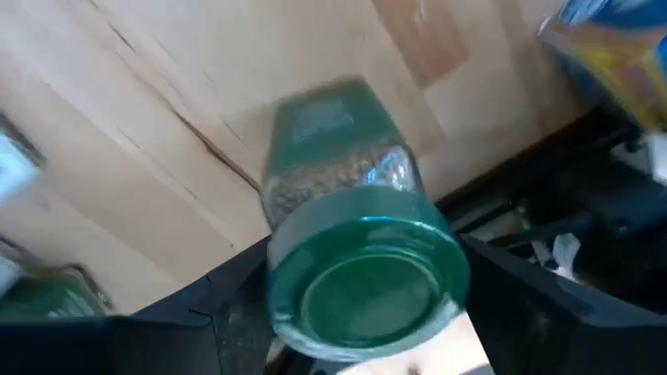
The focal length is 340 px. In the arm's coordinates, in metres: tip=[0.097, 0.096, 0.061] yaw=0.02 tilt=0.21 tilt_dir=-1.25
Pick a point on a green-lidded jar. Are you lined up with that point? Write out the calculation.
Green-lidded jar: at (349, 250)
Spot straight below the gripper: (372, 245)
Gap right in the picture ≈ -0.010 m
Gap up in the picture ≈ 0.026 m
Picture right, in the arm's axes = (cos(yaw), sin(yaw)) = (cos(0.02), sin(0.02)) = (1.000, 0.020)
Picture up, in the arm's axes = (-sin(yaw), cos(yaw)) = (-0.020, 1.000)
Move = gap right · picture right + gap up · picture up = -0.010 · (1.000, 0.020) + 0.026 · (-0.020, 1.000) = (-0.011, 0.026) m
Target = tip + move = (0.097, 0.096) + (-0.011, 0.026) = (0.086, 0.122) m
Distance to move = √((-0.011)² + 0.026²) = 0.028 m
Lined up (within 0.02 m)? 0.028 ≥ 0.02, so no
